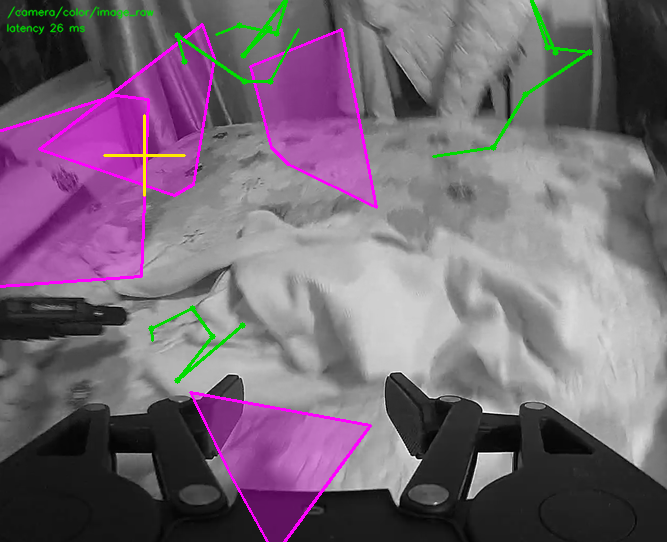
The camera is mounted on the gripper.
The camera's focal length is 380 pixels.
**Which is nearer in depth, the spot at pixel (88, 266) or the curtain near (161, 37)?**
the spot at pixel (88, 266)

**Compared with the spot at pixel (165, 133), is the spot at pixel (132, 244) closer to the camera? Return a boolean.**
true

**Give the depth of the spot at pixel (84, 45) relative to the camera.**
1.071 metres

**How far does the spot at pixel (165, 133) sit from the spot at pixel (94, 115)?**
0.262 metres

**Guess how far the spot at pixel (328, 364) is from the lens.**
0.343 metres

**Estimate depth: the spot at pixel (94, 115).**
1.031 metres

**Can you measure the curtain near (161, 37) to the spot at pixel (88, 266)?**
0.844 metres

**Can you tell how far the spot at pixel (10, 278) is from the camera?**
0.610 metres

